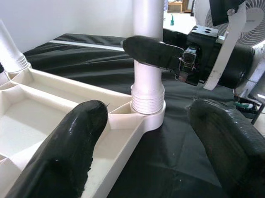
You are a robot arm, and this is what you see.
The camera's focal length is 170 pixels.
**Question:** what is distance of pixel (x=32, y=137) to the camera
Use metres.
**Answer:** About 0.268 metres from the camera.

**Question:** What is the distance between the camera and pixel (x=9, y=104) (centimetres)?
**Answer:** Maybe 33.2 centimetres.

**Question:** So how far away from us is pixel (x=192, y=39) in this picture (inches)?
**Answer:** Depth: 5.9 inches.

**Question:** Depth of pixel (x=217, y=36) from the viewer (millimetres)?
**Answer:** Approximately 144 millimetres.

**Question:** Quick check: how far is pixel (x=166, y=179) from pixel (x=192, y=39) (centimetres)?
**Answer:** I'd say 17.8 centimetres.

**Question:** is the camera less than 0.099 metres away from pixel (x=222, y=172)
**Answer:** yes

